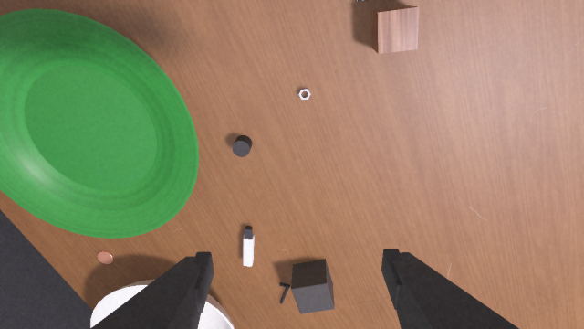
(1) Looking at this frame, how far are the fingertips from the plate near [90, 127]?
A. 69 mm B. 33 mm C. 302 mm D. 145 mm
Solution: C
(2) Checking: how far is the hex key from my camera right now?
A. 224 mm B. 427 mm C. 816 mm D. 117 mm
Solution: B
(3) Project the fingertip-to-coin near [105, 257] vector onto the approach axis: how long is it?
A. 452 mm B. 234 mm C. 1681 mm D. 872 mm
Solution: B
